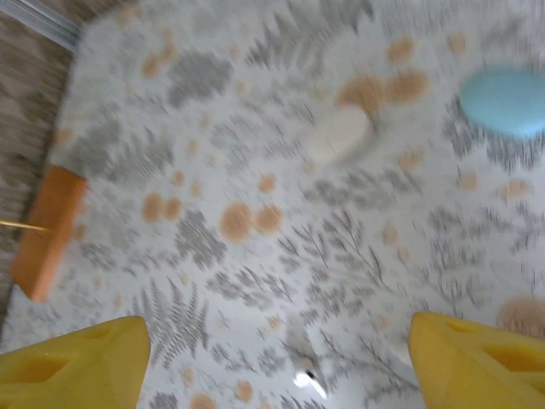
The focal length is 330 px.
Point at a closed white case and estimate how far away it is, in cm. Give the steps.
Position in the image: (339, 133)
Edges: (312, 159), (363, 111)
Size in the image = √((363 − 312)² + (159 − 111)²) = 70 px
Actual size ≈ 5.8 cm
Distance = focal length × actual size / size in the image = 330 × 5.8 / 70 = 27.3 cm
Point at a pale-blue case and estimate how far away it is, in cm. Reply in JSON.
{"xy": [507, 101], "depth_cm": 21.9}
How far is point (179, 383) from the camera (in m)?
0.350
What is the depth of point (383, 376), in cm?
24.6
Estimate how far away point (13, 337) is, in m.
0.569
